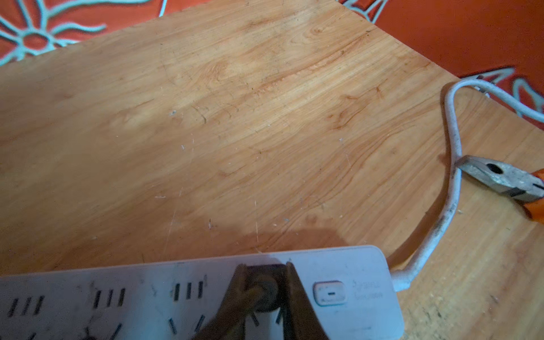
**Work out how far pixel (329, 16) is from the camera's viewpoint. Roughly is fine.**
30 cm.

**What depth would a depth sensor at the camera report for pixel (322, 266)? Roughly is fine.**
12 cm.

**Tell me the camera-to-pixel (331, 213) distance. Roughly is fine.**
16 cm.

